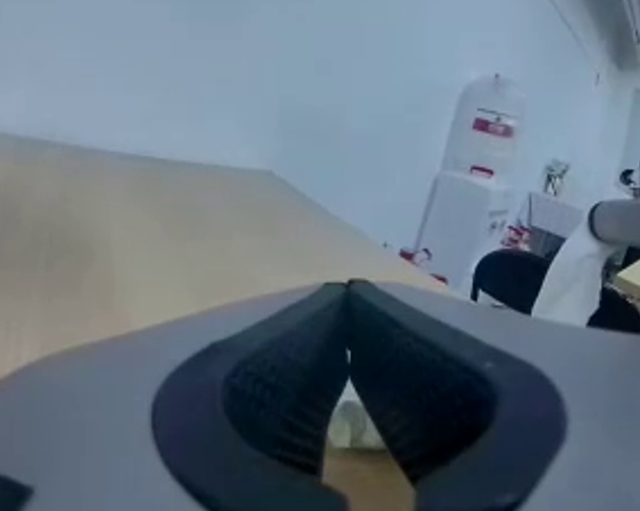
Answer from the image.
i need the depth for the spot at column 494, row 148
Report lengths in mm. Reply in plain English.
From where the picture was taken, the spot at column 494, row 148 is about 1305 mm away.
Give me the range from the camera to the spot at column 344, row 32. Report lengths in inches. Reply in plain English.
Seen from the camera, the spot at column 344, row 32 lies at a depth of 35.1 in.
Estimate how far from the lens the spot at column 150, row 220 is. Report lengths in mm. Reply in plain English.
Relative to the camera, the spot at column 150, row 220 sits at a depth of 500 mm.
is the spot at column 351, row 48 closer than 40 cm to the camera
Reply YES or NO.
NO
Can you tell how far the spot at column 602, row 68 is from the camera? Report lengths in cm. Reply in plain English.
The range from the camera to the spot at column 602, row 68 is 243.2 cm.
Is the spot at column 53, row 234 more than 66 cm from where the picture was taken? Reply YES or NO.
NO
